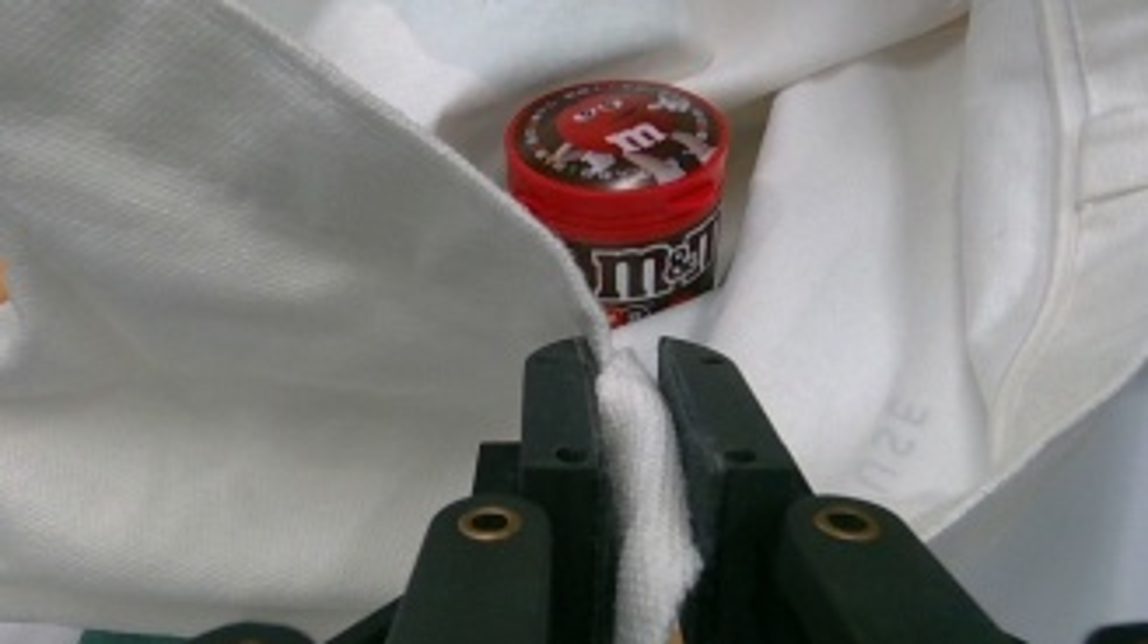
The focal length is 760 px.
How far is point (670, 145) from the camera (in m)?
0.208
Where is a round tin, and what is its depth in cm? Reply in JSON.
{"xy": [614, 141], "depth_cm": 21.0}
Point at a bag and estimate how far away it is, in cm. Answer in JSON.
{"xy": [152, 446], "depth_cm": 13.8}
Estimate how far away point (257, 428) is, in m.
0.140
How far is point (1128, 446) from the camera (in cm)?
21.4
